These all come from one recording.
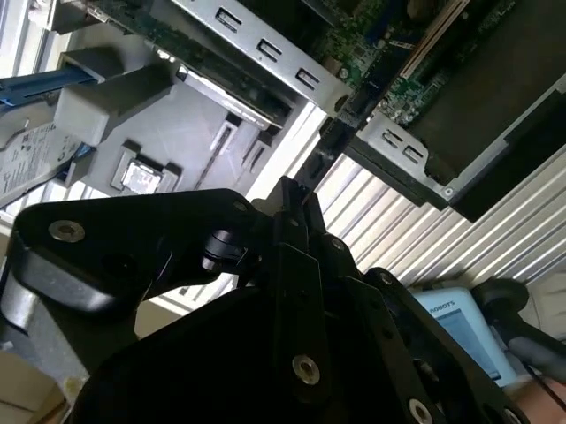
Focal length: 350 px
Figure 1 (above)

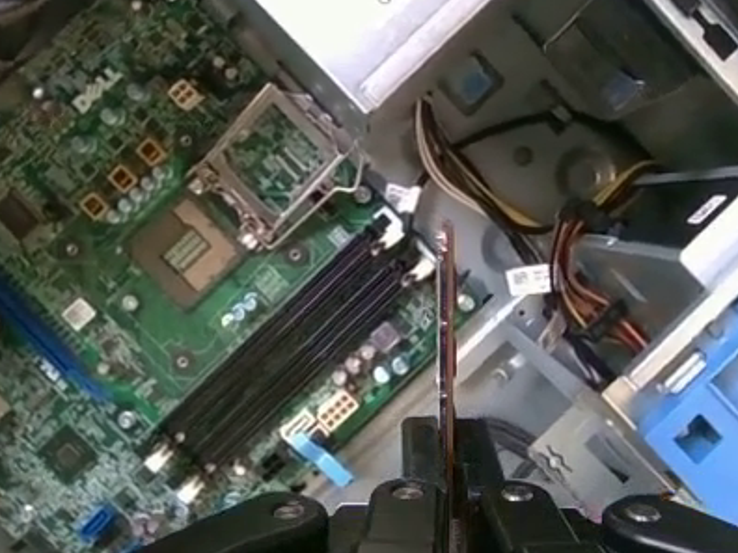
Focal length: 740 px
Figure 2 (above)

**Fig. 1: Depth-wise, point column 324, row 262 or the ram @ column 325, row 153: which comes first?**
Point column 324, row 262

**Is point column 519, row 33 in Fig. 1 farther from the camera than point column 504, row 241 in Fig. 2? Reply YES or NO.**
NO

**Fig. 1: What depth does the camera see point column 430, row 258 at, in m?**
0.428 meters

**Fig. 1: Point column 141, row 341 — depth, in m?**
0.063 meters

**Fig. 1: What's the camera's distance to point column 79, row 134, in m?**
0.215 meters

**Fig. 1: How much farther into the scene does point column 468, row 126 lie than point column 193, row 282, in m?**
0.156 meters

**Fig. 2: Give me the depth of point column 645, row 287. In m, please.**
0.276 meters

